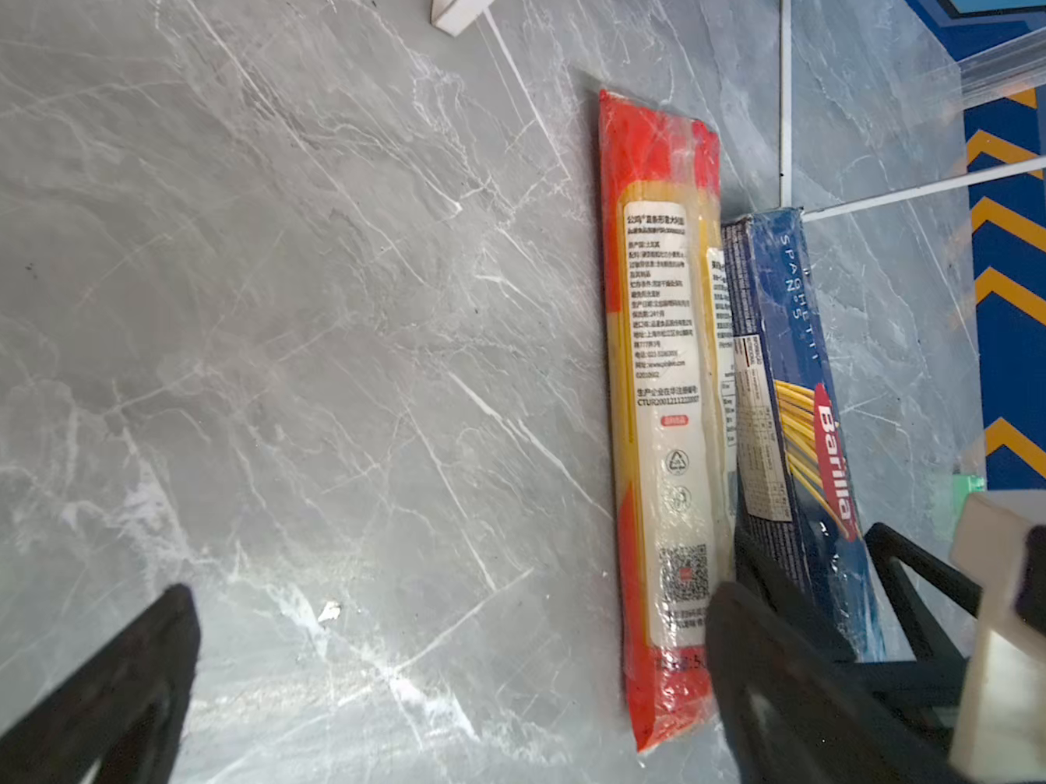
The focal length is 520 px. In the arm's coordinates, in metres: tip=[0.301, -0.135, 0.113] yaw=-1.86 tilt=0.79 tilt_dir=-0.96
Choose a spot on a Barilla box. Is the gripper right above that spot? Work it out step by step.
Barilla box: at (797, 511)
Where the gripper would land: (291, 511)
Error right in the picture: about 0.265 m
Error up in the picture: about -0.023 m
Picture right, in the arm's axes = (cos(yaw), sin(yaw)) = (cos(-1.86), sin(-1.86)) = (-0.285, -0.958)
Picture up, in the arm's axes = (-sin(yaw), cos(yaw)) = (0.958, -0.285)
Move = error right * picture right + error up * picture up = 0.265 * (-0.285, -0.958) + (-0.023) * (0.958, -0.285) = (-0.098, -0.247) m
Target = tip + move = (0.301, -0.135) + (-0.098, -0.247) = (0.203, -0.382) m
Length of the move = sqrt((-0.098)^2 + (-0.247)^2) = 0.266 m
Lined up (within 0.02 m)? 0.266 >= 0.02, so no
